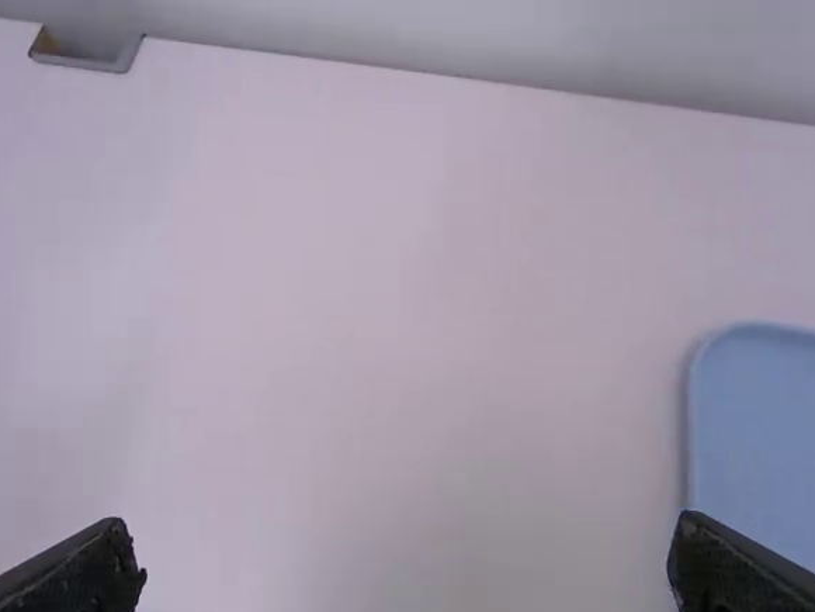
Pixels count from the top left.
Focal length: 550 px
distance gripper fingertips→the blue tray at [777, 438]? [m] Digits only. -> 0.228
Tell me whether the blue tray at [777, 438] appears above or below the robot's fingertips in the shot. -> above
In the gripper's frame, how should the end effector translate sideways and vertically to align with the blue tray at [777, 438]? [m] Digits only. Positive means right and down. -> (0.169, 0.073)
